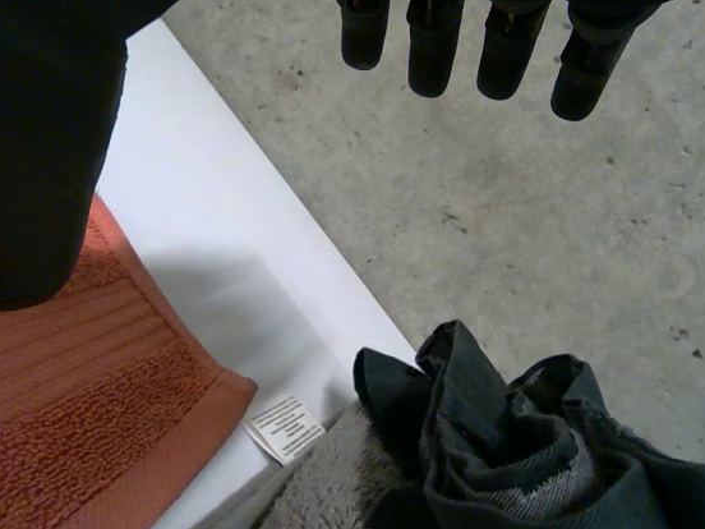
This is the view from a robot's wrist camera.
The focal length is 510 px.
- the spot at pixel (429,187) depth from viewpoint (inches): 18.9
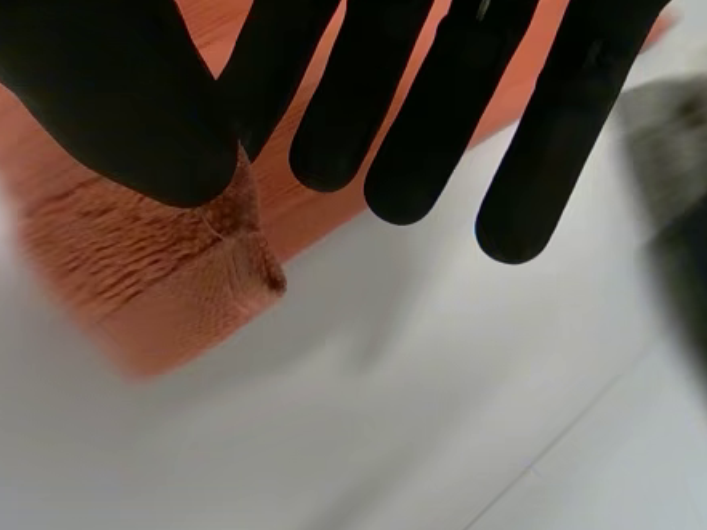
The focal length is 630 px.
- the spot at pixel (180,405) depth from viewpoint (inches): 7.4
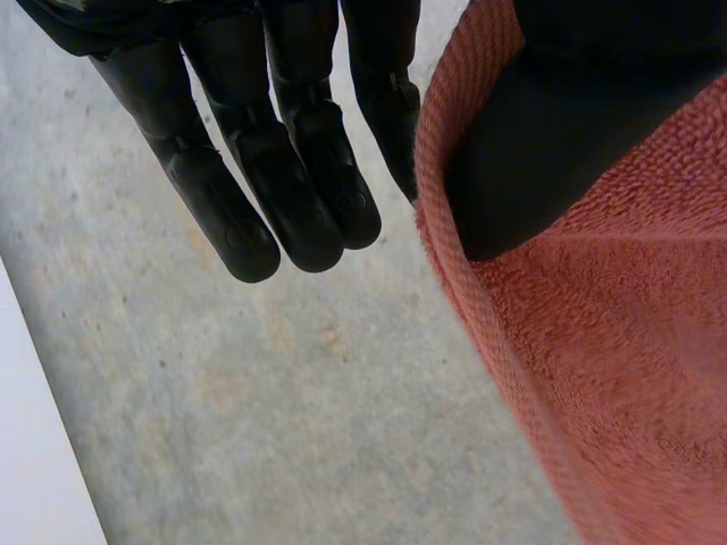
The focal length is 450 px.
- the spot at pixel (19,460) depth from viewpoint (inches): 18.5
